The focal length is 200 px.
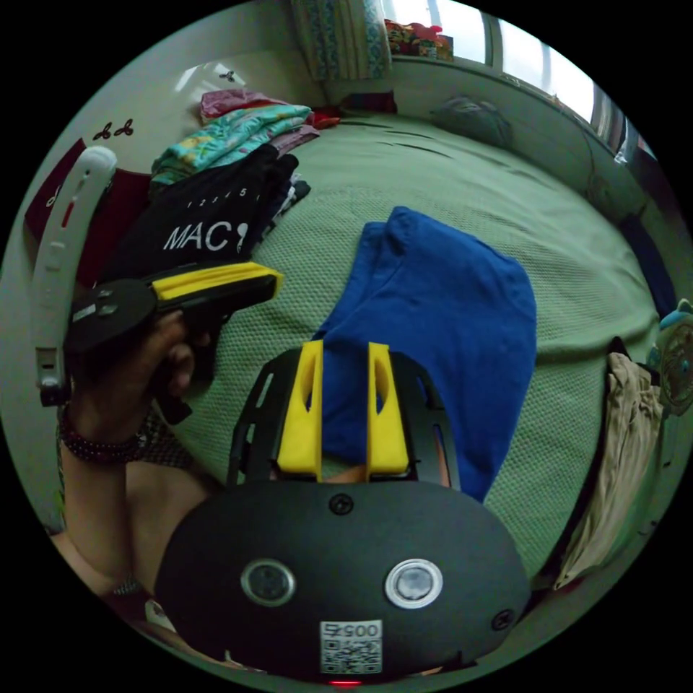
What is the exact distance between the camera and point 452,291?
225 millimetres

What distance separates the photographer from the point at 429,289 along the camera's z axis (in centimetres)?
23.0

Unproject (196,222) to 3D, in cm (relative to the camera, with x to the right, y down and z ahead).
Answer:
(-23.1, -19.5, 21.9)

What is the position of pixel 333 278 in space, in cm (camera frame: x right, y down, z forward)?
(-2.1, -10.4, 27.7)

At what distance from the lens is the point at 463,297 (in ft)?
0.728

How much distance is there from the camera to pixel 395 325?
225mm

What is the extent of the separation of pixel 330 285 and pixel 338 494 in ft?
0.862

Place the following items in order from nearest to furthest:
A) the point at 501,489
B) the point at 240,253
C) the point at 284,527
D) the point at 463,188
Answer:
the point at 284,527 < the point at 501,489 < the point at 240,253 < the point at 463,188

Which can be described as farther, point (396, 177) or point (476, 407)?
point (396, 177)

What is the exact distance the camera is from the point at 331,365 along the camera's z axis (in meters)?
0.225

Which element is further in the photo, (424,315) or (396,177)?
(396,177)

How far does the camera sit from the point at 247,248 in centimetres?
26.5

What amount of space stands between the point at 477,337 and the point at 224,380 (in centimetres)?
34.2

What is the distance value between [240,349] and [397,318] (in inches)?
8.69

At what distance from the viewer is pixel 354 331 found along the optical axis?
22.6 centimetres

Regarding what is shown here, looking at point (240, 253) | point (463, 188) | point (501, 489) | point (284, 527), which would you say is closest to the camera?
point (284, 527)

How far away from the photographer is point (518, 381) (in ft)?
0.612

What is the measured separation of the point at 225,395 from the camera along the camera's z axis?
25.5 centimetres

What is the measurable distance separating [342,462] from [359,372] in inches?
4.05

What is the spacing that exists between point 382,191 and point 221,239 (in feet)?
1.073

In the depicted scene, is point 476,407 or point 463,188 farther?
point 463,188

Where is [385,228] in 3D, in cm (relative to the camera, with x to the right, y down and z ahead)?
(5.4, -17.3, 25.3)

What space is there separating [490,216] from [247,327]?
512 mm
